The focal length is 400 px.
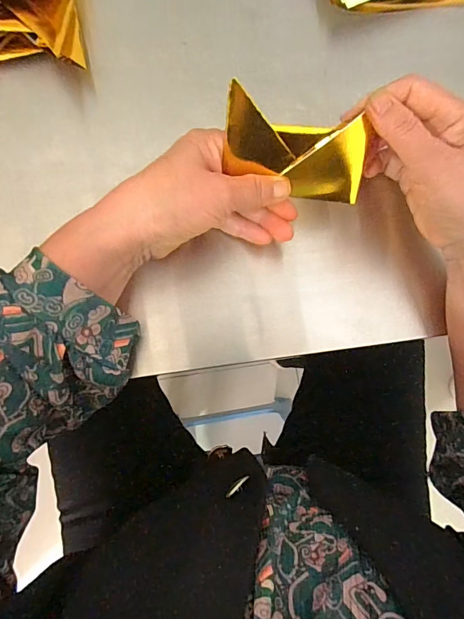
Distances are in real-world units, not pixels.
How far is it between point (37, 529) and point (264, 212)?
404 mm

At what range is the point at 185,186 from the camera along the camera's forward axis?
9.56 inches

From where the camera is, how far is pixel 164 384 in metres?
1.020

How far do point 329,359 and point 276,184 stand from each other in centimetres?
28.3

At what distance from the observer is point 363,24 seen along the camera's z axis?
0.367 metres

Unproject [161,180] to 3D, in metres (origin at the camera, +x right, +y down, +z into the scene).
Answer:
(-0.042, -0.077, 0.240)

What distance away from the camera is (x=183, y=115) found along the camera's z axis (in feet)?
1.081

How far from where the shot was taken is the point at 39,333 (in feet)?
0.770

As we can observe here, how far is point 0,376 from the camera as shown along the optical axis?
233 mm

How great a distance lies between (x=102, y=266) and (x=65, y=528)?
1.196 feet

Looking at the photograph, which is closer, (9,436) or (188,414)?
(9,436)

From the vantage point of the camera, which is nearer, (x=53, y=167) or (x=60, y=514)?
(x=53, y=167)

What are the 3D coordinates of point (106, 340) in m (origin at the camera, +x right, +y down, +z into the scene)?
(-0.081, 0.020, 0.262)

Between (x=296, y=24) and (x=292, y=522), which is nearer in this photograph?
(x=292, y=522)

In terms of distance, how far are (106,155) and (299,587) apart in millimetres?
324

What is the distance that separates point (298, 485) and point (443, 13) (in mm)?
435

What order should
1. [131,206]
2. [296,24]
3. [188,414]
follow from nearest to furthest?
[131,206]
[296,24]
[188,414]

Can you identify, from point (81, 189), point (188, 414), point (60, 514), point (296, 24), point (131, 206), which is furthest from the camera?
point (188, 414)

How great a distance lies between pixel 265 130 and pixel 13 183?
0.198 m

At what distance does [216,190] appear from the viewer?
0.251 meters

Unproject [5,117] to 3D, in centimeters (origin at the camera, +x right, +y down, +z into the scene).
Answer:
(-18.1, -15.3, 32.2)

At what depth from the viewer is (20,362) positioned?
23.6 centimetres

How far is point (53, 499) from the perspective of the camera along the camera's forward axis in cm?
45.1
